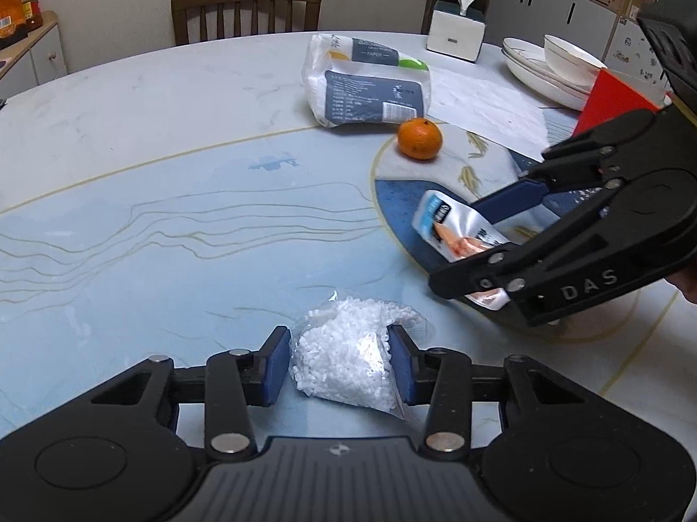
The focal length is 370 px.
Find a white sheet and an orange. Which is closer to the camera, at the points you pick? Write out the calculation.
White sheet: pixel (485, 107), depth ≈ 38.2 cm
Orange: pixel (420, 139), depth ≈ 27.6 cm
Depths: 27.6 < 38.2
Answer: orange
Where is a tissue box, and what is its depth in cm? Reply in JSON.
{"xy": [458, 27], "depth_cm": 47.9}
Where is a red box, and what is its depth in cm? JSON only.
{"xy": [617, 100], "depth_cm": 27.7}
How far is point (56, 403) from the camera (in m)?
0.13
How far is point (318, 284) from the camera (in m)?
0.20
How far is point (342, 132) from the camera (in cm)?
30.7
